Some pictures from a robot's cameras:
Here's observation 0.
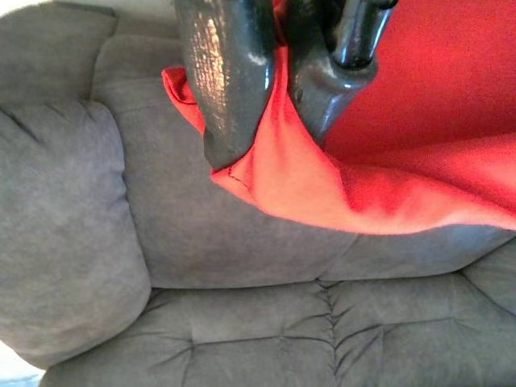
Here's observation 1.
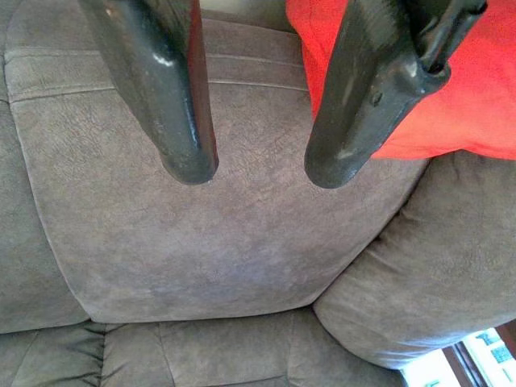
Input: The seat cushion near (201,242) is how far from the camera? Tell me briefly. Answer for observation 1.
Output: It's about 423 mm away.
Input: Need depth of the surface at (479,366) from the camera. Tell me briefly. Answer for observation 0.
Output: It's roughly 893 mm from the lens.
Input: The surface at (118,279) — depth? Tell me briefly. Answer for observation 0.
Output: Around 571 mm.
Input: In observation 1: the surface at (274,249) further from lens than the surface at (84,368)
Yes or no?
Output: No.
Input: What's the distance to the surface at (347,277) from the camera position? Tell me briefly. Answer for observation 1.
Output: I'd estimate 594 mm.
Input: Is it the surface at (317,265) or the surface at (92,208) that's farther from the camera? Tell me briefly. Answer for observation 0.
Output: The surface at (317,265) sits farther back.
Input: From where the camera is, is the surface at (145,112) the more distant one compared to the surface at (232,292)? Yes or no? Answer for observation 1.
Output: No.
